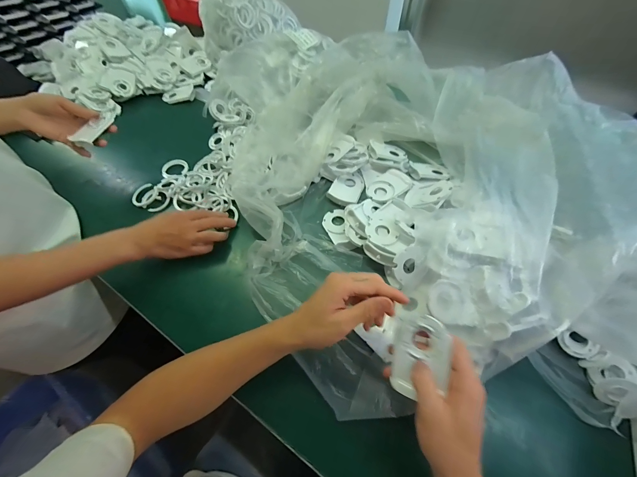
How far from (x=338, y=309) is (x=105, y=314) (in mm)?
474

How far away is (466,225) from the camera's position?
1.279 feet

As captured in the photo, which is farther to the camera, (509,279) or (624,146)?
(624,146)

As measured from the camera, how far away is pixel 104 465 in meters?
0.257

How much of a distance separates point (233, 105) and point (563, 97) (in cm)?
69.2

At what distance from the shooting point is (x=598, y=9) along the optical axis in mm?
1348

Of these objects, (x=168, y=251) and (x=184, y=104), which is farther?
(x=184, y=104)

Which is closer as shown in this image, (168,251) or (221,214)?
(168,251)

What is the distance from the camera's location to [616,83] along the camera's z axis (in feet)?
4.704

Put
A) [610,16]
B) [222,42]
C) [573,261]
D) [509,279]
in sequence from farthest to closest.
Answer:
[610,16] > [222,42] > [573,261] > [509,279]

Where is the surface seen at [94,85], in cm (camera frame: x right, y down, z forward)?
(-56.7, -38.8, 69.7)

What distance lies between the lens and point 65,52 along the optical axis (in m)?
0.768

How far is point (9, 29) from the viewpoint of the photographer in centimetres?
79.7

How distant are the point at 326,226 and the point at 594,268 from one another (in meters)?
0.377

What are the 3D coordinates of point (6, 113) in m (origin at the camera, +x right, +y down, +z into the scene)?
(-0.511, -0.205, 0.452)

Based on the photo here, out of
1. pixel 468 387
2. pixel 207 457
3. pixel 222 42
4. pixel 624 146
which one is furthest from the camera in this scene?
pixel 222 42

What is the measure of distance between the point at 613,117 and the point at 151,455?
55.81 inches

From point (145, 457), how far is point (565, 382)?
0.986 meters

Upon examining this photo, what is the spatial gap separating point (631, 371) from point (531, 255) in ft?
0.613

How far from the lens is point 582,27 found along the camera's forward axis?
142.5cm

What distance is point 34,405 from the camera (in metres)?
0.887

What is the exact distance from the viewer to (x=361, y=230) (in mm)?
459

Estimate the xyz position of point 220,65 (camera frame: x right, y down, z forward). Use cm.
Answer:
(-21.9, -38.5, 61.5)
